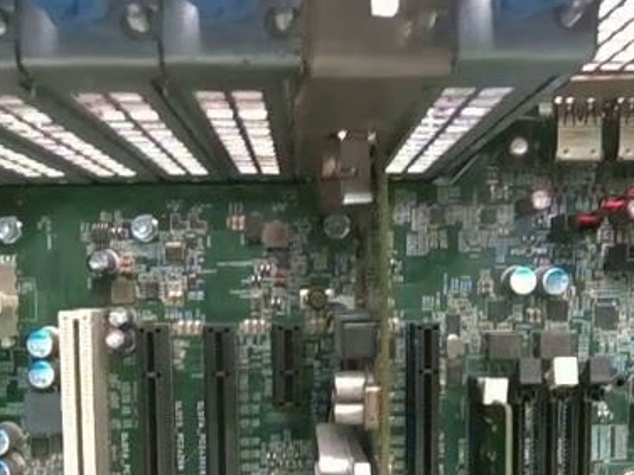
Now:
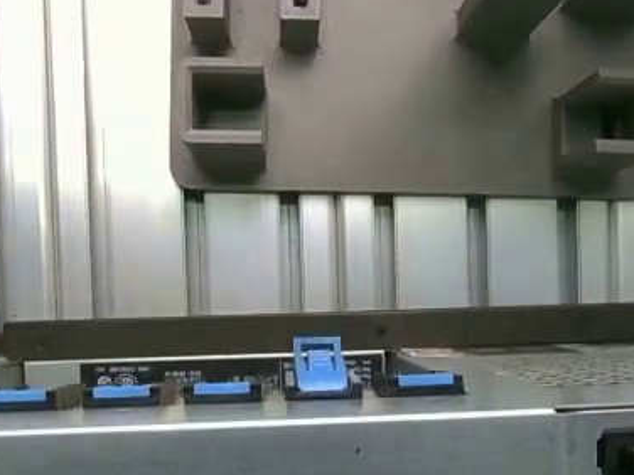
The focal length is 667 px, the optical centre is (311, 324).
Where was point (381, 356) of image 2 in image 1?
hidden
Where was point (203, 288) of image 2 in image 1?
hidden
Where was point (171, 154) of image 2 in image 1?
out of view
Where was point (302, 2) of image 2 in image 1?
out of view
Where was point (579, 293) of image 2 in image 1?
out of view
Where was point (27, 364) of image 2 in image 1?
out of view
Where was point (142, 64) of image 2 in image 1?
out of view
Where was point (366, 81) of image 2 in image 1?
out of view
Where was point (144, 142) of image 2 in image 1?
out of view
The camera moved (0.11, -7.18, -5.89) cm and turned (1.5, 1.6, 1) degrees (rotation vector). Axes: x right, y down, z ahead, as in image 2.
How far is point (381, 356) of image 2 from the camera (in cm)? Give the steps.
Match in image 1: hidden, so can't triangulate
Estimated depth ~ 26.3 cm
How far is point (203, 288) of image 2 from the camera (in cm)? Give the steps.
Match in image 1: hidden, so can't triangulate
Estimated depth ~ 27.7 cm
